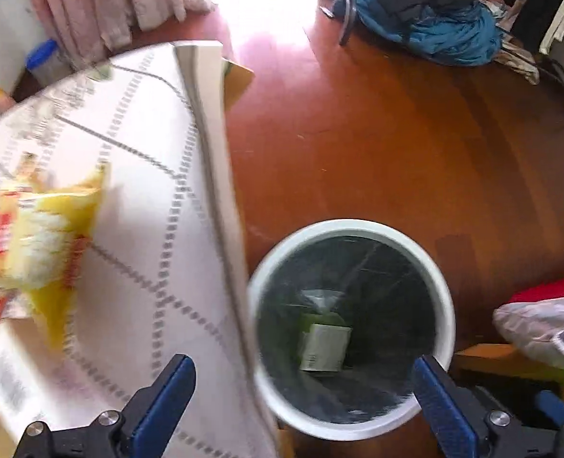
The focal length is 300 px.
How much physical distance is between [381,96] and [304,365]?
0.718 m

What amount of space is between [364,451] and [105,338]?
58.7cm

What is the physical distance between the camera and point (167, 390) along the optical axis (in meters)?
0.079

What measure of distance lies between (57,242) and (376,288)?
0.407 metres

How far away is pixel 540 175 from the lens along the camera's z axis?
0.729 metres

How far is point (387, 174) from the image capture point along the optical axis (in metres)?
0.659

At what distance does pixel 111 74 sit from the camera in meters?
0.176

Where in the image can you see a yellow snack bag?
(45,236)

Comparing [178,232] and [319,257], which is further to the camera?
[319,257]

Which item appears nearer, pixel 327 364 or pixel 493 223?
pixel 327 364

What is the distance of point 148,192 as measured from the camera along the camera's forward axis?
14.7 cm

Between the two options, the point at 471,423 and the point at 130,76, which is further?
the point at 130,76

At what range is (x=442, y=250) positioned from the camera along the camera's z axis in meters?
0.609

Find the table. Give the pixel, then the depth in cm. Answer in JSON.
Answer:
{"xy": [146, 217], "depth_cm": 14.2}

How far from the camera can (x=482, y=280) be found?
1.945 ft

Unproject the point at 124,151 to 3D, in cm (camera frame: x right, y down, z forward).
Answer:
(-9.4, -5.0, 15.4)

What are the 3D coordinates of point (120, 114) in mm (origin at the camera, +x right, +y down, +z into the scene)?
(-107, -80, 163)

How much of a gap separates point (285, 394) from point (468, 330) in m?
0.511

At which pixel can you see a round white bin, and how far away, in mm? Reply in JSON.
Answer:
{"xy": [440, 285], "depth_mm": 302}

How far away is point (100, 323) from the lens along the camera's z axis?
0.404ft
